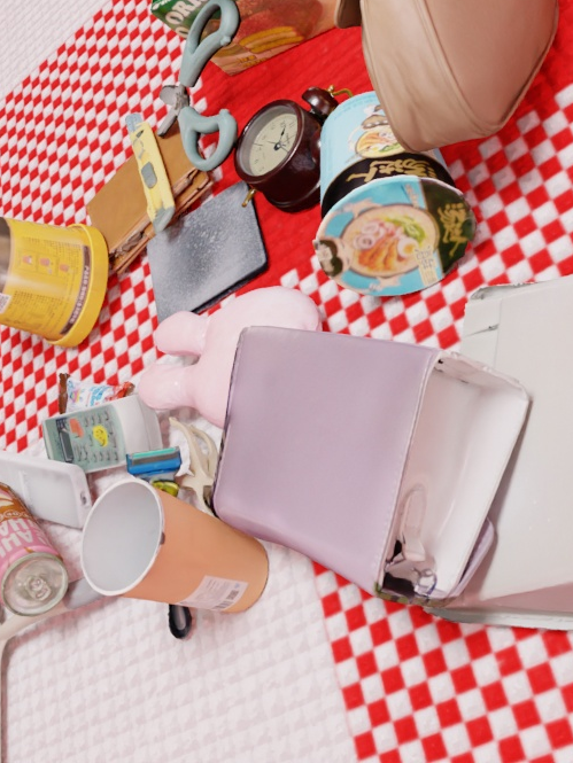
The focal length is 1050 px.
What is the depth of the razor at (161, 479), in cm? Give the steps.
Opposite edges: (164, 448), (177, 638)
Real span across the line of sight ≈ 14.4 cm
Apparent span = √((177 − 164)² + (638 − 448)²) = 190 px
Depth = focal length × real span / apparent span = 1050 × 14.4 / 190 = 79.6 cm
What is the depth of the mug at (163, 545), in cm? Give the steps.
Opposite edges: (82, 532), (268, 558)
Real span across the line of sight ≈ 13.0 cm
Apparent span = √((268 − 82)² + (558 − 532)²) = 188 px
Depth = focal length × real span / apparent span = 1050 × 13.0 / 188 = 72.6 cm
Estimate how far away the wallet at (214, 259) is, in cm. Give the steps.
Opposite edges: (152, 290), (259, 224)
Real span across the line of sight ≈ 10.9 cm
Apparent span = √((259 − 152)² + (290 − 224)²) = 126 px
Depth = focal length × real span / apparent span = 1050 × 10.9 / 126 = 90.8 cm
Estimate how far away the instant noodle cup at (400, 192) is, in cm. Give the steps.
Opposite edges: (373, 91), (373, 295)
Real span across the line of sight ≈ 14.5 cm
Apparent span = 295 − 91 = 204 px
Depth = focal length × real span / apparent span = 1050 × 14.5 / 204 = 74.6 cm
